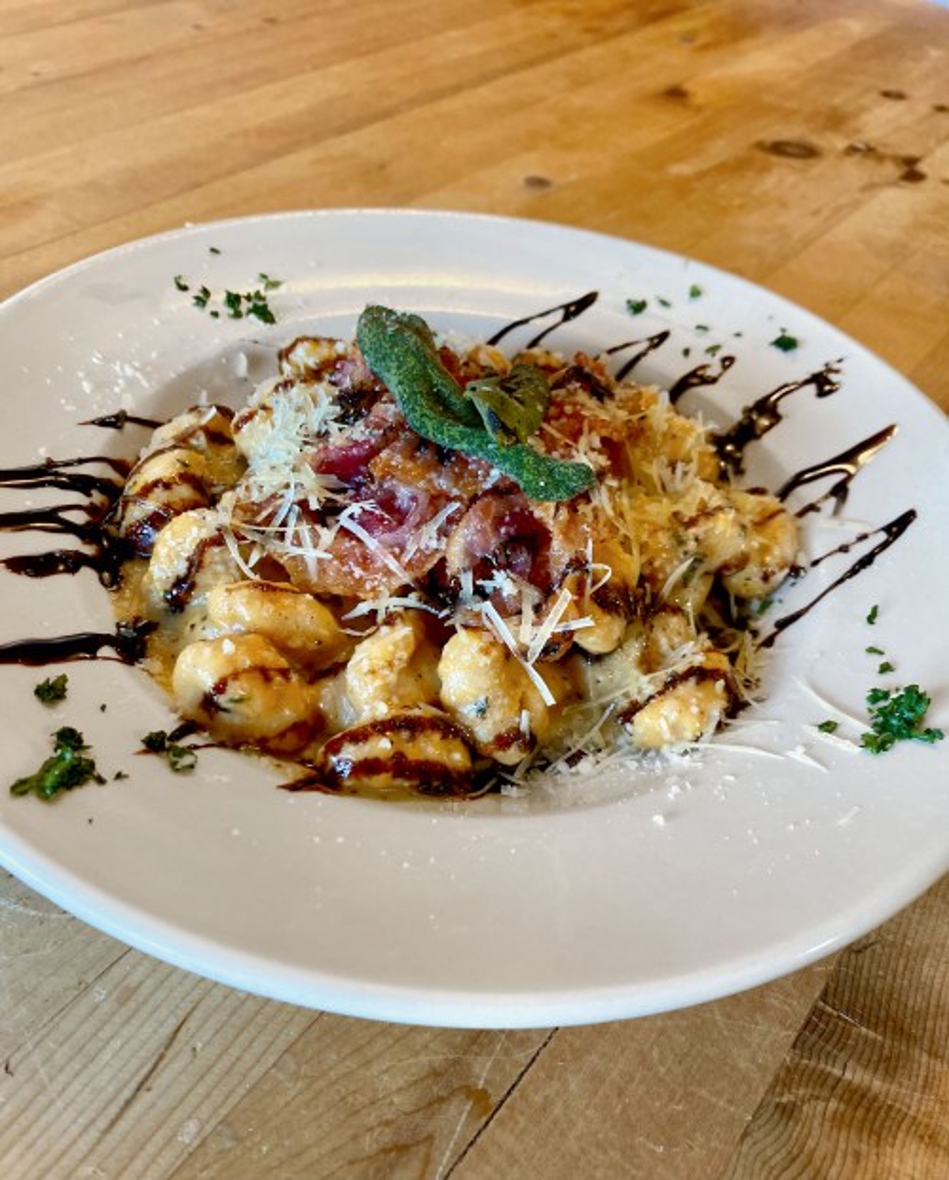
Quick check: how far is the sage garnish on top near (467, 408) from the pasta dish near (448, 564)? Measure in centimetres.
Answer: around 4.2 cm
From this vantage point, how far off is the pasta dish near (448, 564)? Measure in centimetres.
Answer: around 42.1 cm
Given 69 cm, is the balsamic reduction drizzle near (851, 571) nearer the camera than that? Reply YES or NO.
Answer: YES
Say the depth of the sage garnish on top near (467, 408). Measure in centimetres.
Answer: around 42.1 cm
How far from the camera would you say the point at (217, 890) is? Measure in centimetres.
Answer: around 33.3 cm
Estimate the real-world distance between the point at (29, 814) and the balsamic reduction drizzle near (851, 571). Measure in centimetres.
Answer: around 23.0 cm
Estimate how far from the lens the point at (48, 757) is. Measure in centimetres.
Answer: around 35.2 cm
